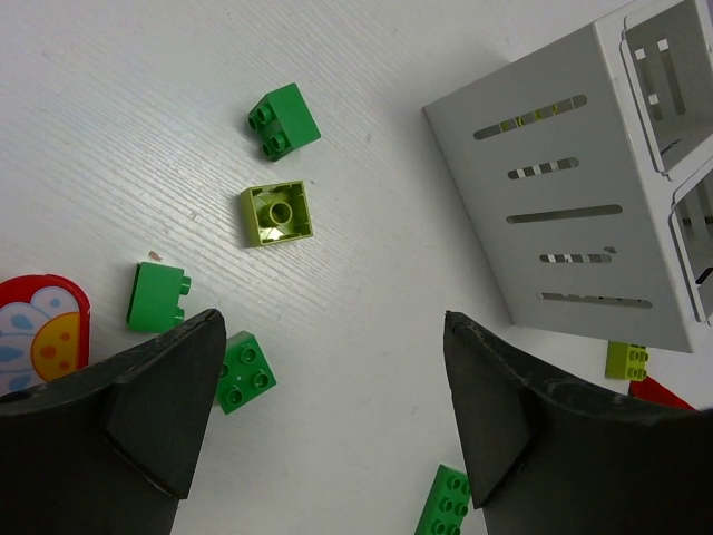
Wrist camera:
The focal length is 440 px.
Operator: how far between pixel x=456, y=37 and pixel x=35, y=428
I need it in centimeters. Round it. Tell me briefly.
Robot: The distance of pixel x=456, y=37 from pixel x=35, y=428 is about 35 centimeters.
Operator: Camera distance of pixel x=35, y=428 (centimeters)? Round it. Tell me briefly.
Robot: Seen from the camera, pixel x=35, y=428 lies at a depth of 6 centimeters.
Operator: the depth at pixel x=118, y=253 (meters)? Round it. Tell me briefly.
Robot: The estimated depth of pixel x=118, y=253 from the camera is 0.22 meters.
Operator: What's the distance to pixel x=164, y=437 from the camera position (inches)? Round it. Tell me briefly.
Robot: The estimated depth of pixel x=164, y=437 from the camera is 4 inches.
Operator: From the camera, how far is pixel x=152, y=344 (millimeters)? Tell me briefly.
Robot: The z-distance from the camera to pixel x=152, y=344 is 109 millimeters.
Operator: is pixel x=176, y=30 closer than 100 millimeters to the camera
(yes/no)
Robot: No.
